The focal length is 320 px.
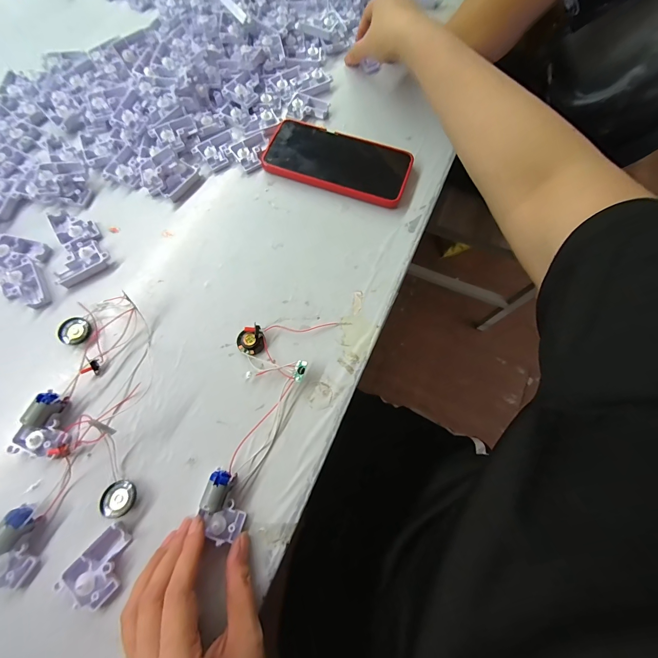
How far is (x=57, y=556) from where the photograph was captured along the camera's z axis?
24.3 cm

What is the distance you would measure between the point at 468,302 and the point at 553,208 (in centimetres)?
84.2

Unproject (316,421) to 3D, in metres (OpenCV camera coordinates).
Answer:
(-0.011, 0.082, 0.281)

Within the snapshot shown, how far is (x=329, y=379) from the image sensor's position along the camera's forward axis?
293mm

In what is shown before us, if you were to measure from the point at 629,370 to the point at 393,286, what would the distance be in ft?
0.626

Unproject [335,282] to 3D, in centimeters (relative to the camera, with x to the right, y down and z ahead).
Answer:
(0.7, -4.8, 32.5)

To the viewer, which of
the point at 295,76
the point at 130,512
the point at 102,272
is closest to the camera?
the point at 130,512

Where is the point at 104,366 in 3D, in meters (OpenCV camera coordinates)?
(-0.204, 0.034, 0.289)

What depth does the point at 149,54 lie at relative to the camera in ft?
1.340

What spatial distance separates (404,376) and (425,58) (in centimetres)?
85.4

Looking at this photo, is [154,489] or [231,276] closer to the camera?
[154,489]

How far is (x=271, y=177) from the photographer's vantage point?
1.195 feet

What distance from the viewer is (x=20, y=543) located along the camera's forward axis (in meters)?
0.235

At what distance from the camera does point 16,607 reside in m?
0.230

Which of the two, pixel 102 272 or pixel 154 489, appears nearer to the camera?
pixel 154 489

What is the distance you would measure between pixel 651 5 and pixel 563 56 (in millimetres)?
128

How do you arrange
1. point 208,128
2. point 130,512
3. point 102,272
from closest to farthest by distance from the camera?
point 130,512 < point 102,272 < point 208,128

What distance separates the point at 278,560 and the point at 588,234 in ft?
1.065

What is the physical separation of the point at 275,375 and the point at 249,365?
0.025 meters

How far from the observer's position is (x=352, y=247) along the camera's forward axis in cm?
33.9

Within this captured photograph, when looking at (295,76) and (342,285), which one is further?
(295,76)

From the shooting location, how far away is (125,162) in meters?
0.359

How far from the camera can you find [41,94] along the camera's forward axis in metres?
0.388
